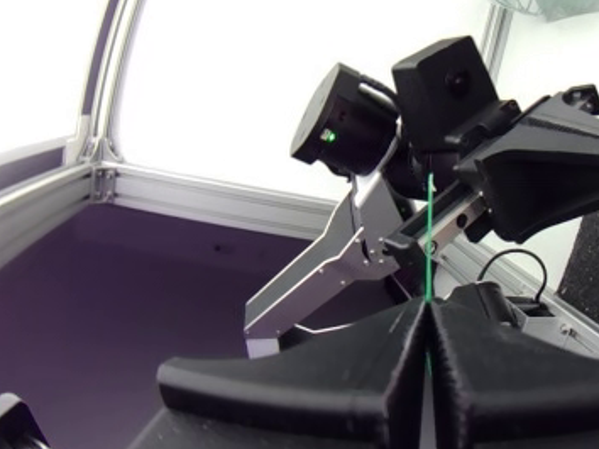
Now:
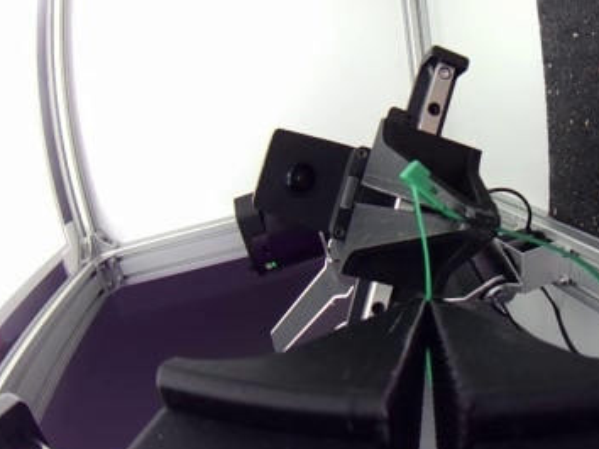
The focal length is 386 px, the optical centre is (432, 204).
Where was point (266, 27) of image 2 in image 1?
[351, 24]
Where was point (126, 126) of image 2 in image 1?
[181, 52]
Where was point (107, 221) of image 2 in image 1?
[118, 132]
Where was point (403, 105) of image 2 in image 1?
hidden
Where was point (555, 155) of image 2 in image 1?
[583, 239]
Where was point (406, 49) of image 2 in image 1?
hidden
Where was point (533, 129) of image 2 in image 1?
hidden
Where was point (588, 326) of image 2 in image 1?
hidden
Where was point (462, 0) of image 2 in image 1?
[538, 75]
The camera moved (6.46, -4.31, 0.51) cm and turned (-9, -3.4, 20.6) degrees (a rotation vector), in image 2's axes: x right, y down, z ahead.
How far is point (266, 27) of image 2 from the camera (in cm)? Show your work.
Same point in image 1: (351, 24)
Lens distortion: too large to triangulate
Depth ~ 62.8 cm
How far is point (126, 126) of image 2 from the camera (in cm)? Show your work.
Same point in image 1: (181, 52)
Lens distortion: too large to triangulate
Depth ~ 55.1 cm
